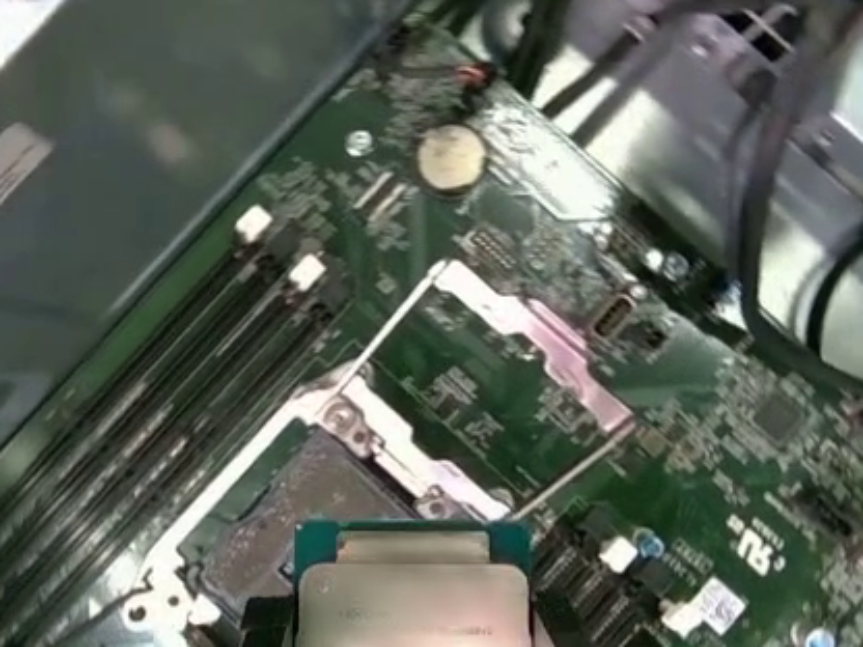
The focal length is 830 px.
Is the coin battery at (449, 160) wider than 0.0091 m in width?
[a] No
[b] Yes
[b]
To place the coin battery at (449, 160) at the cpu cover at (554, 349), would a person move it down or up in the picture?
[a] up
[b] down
[b]
